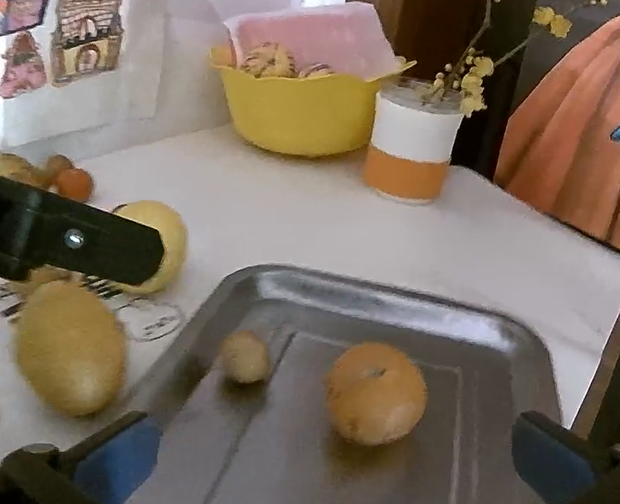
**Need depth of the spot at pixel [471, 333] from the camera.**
336 mm

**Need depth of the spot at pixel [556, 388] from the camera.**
274 mm

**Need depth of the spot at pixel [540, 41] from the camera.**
711 mm

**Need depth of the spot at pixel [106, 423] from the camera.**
245 mm

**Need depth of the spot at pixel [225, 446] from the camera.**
243 mm

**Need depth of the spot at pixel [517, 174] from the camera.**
806 mm

